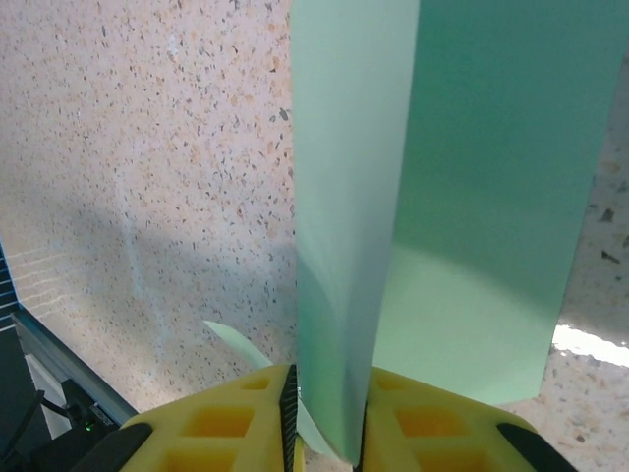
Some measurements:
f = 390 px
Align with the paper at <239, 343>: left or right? left
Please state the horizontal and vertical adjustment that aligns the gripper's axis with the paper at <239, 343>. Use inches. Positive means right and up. (-2, -3)
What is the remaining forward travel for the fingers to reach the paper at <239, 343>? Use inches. 4
